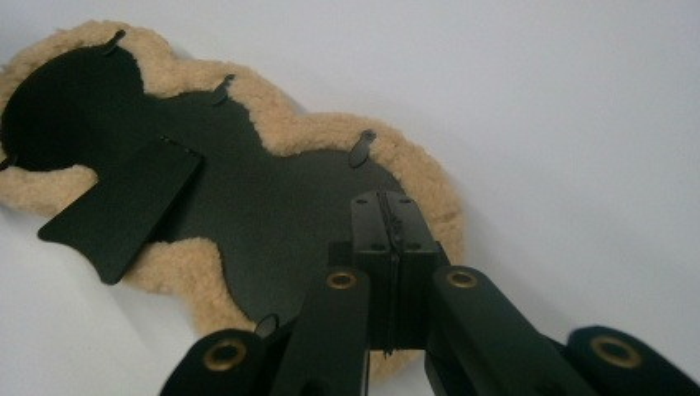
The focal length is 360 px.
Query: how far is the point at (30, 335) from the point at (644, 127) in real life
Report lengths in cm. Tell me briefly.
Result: Roughly 34.8 cm.
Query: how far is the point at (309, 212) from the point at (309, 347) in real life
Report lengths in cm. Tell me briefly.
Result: Roughly 11.9 cm.
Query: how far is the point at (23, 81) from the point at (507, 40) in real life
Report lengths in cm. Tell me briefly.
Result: Roughly 29.9 cm.
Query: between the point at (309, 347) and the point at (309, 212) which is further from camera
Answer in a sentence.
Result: I think the point at (309, 212).
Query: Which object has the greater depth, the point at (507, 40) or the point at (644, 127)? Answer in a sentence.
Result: The point at (507, 40) is further.
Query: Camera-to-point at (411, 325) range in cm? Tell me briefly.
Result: Roughly 8.1 cm from the viewpoint.
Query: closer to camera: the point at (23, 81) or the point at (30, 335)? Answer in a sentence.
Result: It's the point at (30, 335).
